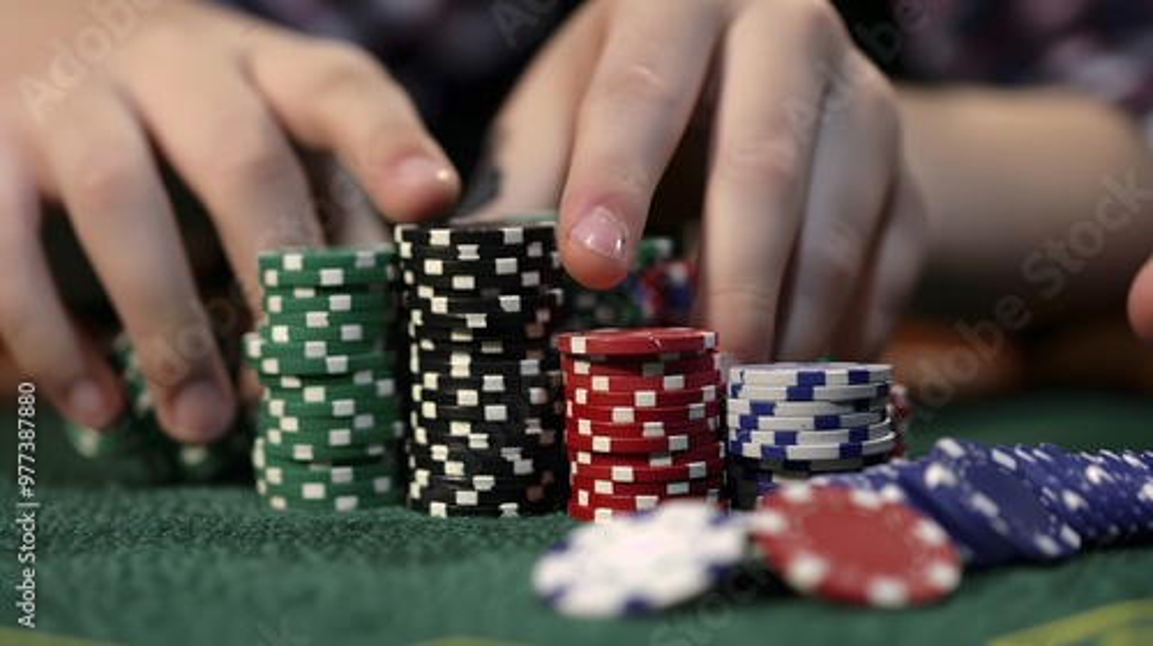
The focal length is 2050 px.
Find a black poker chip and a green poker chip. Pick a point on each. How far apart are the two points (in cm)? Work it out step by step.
Black poker chip: pixel (478, 234), depth ≈ 49.2 cm
Green poker chip: pixel (323, 365), depth ≈ 51.4 cm
Gap across the image ≈ 5.1 cm
Depth gap = 51.4 - 49.2 = 2.2 cm
Distance = √(gap across the image² + depth gap²) = √(5.1² + 2.2²) = 5.6 cm
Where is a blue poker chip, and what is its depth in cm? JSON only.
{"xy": [808, 393], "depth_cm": 47.2}
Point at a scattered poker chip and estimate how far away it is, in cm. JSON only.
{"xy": [639, 561], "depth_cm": 39.4}
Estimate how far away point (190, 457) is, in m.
0.58
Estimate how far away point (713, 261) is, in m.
0.52
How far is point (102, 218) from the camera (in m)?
0.55
